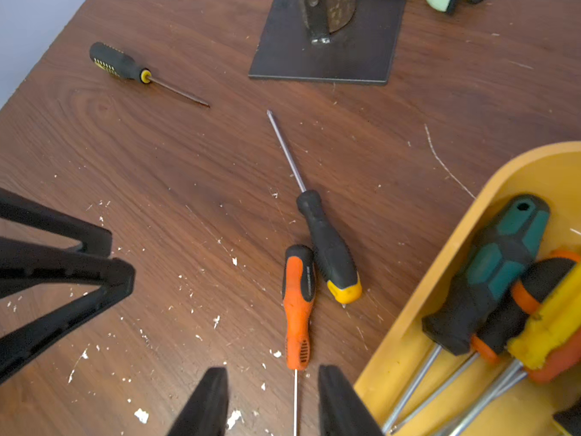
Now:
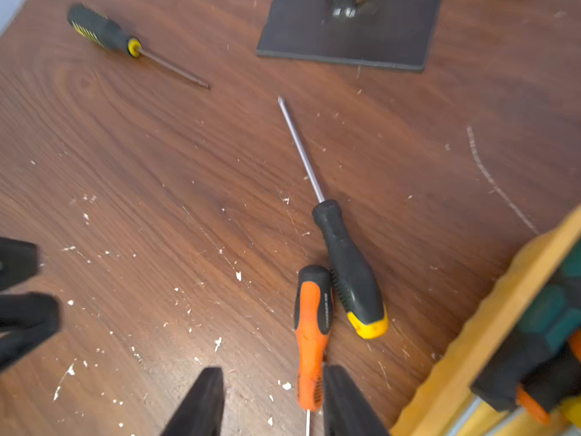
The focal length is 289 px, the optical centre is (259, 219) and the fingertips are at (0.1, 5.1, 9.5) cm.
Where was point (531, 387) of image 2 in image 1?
[484, 334]
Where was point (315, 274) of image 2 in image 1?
[299, 250]
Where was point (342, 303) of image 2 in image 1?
[323, 275]
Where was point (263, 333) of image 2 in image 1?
[256, 309]
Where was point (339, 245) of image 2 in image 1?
[319, 226]
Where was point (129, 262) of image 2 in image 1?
[139, 256]
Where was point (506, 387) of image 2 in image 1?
[460, 332]
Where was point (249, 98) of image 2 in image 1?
[242, 113]
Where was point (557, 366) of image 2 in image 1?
[503, 314]
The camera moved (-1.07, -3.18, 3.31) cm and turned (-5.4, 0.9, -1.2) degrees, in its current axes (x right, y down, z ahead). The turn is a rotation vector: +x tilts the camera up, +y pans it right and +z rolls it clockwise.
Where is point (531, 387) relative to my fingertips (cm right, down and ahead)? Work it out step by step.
Same point in image 1: (484, 334)
Lens distortion: small
Without the rotation = (484, 334) rotated by (5.4, -0.9, 1.2) degrees = (468, 307)
Shift in y = 307 - 387 = -80 px
Pixels from centre = 307 - 219 = 88 px
Depth = (focal length × move down - pixels from centre × move ahead) / shift = (289 × (-3.18) - 88 × 3.31) / (-80) = (-919.02 - 291.28) / (-80) = -1210.3 / (-80) = 15.1 cm
Right of the camera ≈ 14.2 cm
Down from the camera ≈ 8.2 cm
Offset = (right, down, depth) - fingertips = (14.2, 8.2, 15.1) - (0.1, 5.1, 9.5) = (14.1, 3.1, 5.6) cm
Would closing now pinch that exact spot? no
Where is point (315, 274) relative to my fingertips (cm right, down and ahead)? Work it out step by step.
Same point in image 1: (299, 250)
Lens distortion: small
Without the rotation = (299, 250) rotated by (5.4, -0.9, 1.2) degrees = (294, 223)
Shift in y = 223 - 274 = -51 px
Pixels from centre = 223 - 219 = 4 px
Depth = (focal length × move down - pixels from centre × move ahead) / shift = (289 × (-3.18) - 4 × 3.31) / (-51) = (-919.02 - 13.24) / (-51) = -932.26 / (-51) = 18.3 cm
Right of the camera ≈ 3.6 cm
Down from the camera ≈ 3.2 cm
Offset = (right, down, depth) - fingertips = (3.6, 3.2, 18.3) - (0.1, 5.1, 9.5) = (3.5, -1.9, 8.8) cm
Would closing now pinch that exact spot? no
